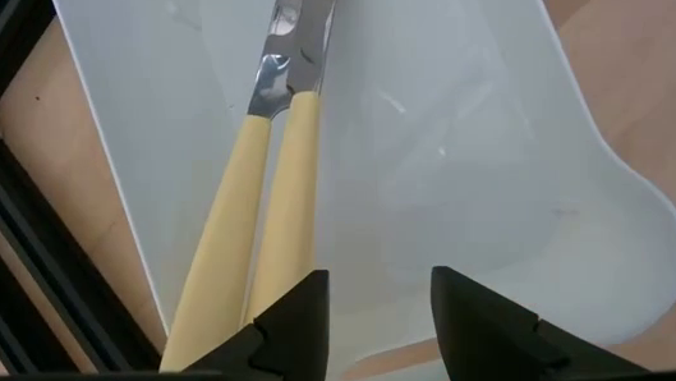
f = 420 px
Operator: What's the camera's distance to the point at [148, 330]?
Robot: ~224 mm.
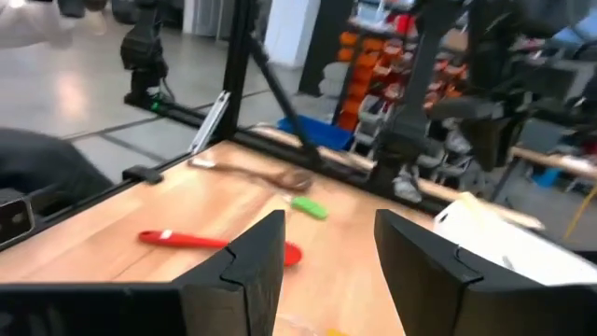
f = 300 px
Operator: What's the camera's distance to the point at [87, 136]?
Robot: ~2121 mm.
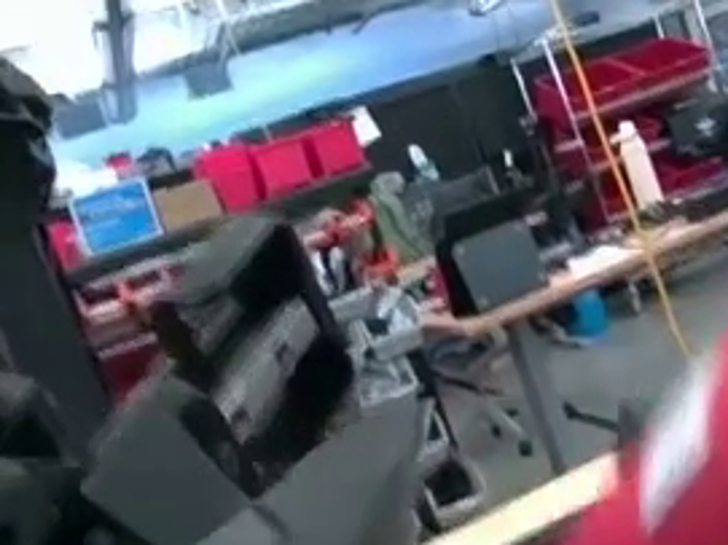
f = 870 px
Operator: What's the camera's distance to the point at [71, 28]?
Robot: ~4419 mm.
